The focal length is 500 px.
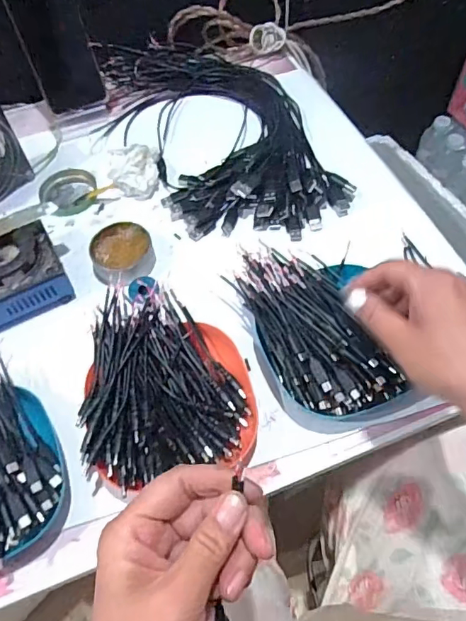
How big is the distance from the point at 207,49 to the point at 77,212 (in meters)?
0.313

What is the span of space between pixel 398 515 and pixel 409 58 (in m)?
0.877

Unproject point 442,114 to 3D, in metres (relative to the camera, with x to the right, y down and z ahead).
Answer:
(0.428, -0.399, 1.012)

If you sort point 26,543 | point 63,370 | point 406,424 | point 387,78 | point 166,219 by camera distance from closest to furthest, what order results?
point 26,543 → point 406,424 → point 63,370 → point 166,219 → point 387,78

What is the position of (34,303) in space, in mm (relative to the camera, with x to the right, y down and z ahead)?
(-192, -7, 481)

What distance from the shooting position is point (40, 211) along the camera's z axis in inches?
19.59

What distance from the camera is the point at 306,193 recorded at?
1.767ft

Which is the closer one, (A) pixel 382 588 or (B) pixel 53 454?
(B) pixel 53 454

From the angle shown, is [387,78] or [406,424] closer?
[406,424]

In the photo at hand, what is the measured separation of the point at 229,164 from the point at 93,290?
215 millimetres

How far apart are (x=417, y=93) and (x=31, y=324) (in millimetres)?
895

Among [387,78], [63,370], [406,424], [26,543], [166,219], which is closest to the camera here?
[26,543]

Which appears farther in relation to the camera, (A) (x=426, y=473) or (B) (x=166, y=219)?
(B) (x=166, y=219)

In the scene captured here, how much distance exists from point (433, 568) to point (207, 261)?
35.1 centimetres

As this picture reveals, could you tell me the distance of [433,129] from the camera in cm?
102.8

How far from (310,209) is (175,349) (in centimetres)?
22.4

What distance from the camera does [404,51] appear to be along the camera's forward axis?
96.3cm

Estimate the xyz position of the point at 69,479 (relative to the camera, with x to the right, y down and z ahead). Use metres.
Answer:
(-0.134, 0.139, 0.407)

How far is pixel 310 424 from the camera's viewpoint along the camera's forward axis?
42.7cm

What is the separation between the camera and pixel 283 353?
1.362 feet

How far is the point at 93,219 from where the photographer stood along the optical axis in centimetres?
56.0

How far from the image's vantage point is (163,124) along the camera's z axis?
63.3 centimetres

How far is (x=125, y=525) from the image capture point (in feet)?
0.807
